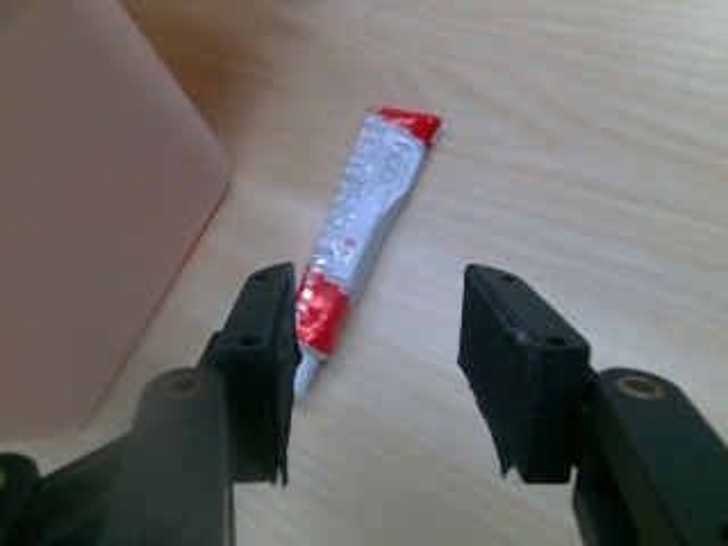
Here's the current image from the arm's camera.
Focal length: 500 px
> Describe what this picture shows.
A robot gripper's two dark fingers are open above a pale wood-grain surface where a small squeezable tube lies beside a smooth pinkish object.
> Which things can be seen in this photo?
A small red and silver tube, a pinkish object with a rounded corner, a pair of black gripper fingers and a light wooden surface are in view.
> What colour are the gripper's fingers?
The gripper's fingers are black.
> Please estimate how far the tube at (367, 214) lies from the spot at (658, 171). Measure in meters. Roughly is fine.
0.12
> From this vantage point, how far off is the spot at (656, 303) (meters)? Roughly is fine.
0.19
